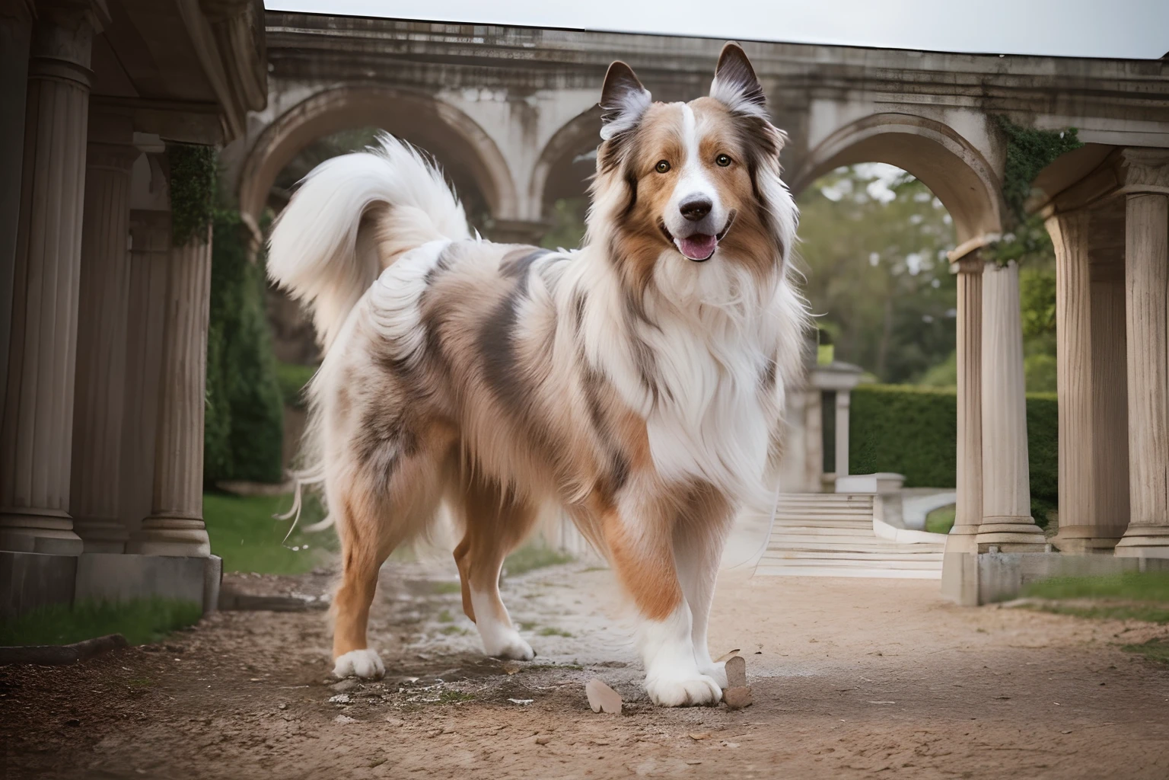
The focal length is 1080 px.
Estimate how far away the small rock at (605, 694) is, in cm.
301.2
